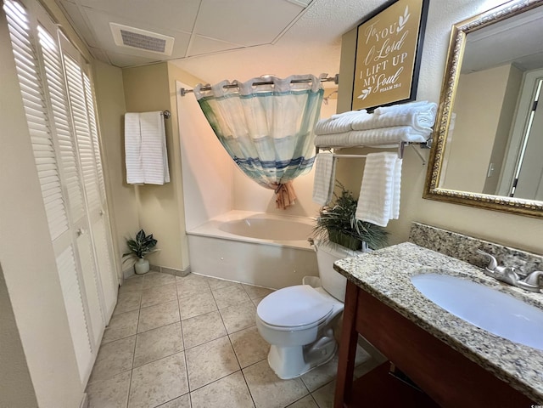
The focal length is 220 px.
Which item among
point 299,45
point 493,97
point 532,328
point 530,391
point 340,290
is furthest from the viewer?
point 299,45

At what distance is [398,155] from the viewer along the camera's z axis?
0.98 metres

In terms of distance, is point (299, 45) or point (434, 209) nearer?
point (434, 209)

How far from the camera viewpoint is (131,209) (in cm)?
227

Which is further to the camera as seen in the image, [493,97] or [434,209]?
[434,209]

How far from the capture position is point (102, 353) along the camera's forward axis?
1453 mm

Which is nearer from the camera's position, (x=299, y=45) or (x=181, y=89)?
(x=299, y=45)

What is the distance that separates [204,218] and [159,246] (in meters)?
0.55

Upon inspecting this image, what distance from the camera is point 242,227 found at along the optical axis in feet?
9.52

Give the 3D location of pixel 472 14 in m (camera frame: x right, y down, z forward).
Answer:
(0.82, -0.78, 0.90)

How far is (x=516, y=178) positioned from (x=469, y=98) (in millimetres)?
375

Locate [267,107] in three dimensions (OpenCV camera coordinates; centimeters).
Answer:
(-3, -78, 177)

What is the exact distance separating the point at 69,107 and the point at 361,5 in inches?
68.7

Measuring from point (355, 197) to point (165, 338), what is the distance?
168 cm

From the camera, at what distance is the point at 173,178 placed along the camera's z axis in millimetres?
2143

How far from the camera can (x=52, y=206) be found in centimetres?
100

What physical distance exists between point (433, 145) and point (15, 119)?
1.66 meters

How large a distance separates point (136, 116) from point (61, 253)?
1442 millimetres

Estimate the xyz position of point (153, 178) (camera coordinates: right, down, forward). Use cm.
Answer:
(-110, -24, 206)

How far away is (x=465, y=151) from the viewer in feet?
3.12

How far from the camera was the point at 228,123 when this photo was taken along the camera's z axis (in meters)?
1.92

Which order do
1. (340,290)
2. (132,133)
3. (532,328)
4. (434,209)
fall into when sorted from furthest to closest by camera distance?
(132,133) > (340,290) > (434,209) > (532,328)

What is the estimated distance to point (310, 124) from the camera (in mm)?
1794
